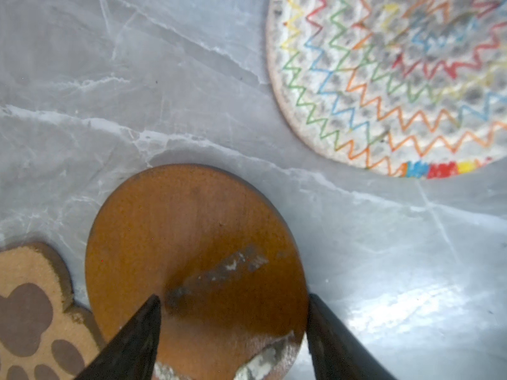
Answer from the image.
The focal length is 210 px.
(1) In this wrist-cam shot, is the paw-shaped coaster @ (34, 337) on the left or the right side of the fingers?
Solution: Left.
(2) in my own camera frame should I move up or down so I'm pointing straight at the paw-shaped coaster @ (34, 337)
Solution: Down.
(3) How far away is the brown disc @ (190, 239) from the hand's fingertips? No need to be exact. Say it as you would aloud.
Solution: Three centimetres.
(4) distance camera the paw-shaped coaster @ (34, 337)
No need to be exact. Say it as you would aloud.
Solution: Thirteen centimetres.
